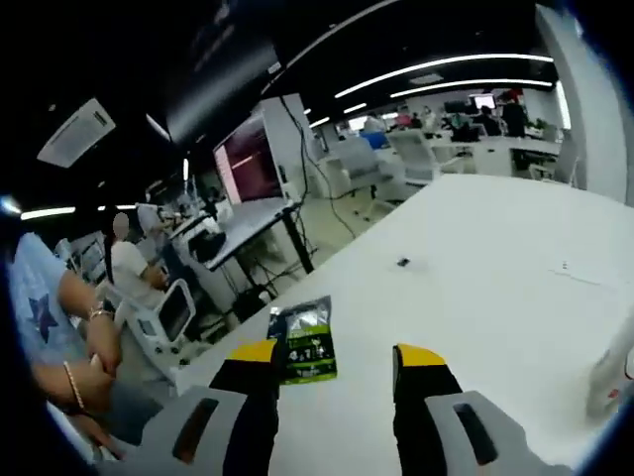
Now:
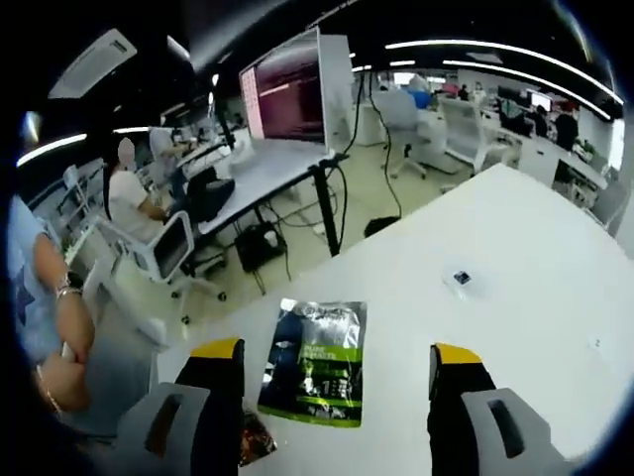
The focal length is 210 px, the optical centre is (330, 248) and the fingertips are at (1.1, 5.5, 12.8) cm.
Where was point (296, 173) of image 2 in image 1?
[269, 219]
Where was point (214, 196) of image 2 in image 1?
[210, 243]
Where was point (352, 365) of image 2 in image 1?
[324, 335]
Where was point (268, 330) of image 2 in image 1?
[264, 331]
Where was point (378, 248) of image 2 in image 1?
[341, 260]
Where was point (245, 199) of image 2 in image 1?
[235, 243]
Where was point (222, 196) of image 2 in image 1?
[216, 245]
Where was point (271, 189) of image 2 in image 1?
[253, 234]
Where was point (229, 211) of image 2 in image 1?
[226, 252]
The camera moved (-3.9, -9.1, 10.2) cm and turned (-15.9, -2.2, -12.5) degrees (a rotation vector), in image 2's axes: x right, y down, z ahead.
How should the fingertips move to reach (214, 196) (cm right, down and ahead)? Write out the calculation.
Match in image 1: (210, 243)
Lens distortion: noticeable, but triangulation still works here
Without the rotation = (210, 243) rotated by (15.9, 2.2, 12.5) degrees = (224, 157)
Parallax in y = 157 - 196 = -39 px
Pixels from centre = 157 - 248 = -91 px
Depth = (focal length * move down - pixels from centre * move ahead) / parallax = (210 * (-9.1) - (-91) * 10.2) / (-39) = (-1911 - (-928.2)) / (-39) = -982.8 / (-39) = 25.2 cm
Right of the camera ~ -16.1 cm
Down from the camera ~ -7.2 cm
From the fingertips = (right, down, depth) - fingertips = (-16.1, -7.2, 25.2) - (1.1, 5.5, 12.8) = (-17.2, -12.7, 12.4) cm
Between the fingers? no
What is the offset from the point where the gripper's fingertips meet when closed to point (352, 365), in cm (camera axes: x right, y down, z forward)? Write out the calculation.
Match in image 1: (324, 335)
Lens distortion: too large to triangulate
Estimated depth ~ 20.8 cm
Right of the camera ~ 2.4 cm
Down from the camera ~ 13.0 cm
From the fingertips = (right, down, depth) - fingertips = (2.4, 13.0, 20.8) - (1.1, 5.5, 12.8) = (1.3, 7.5, 8.0) cm
Between the fingers? no
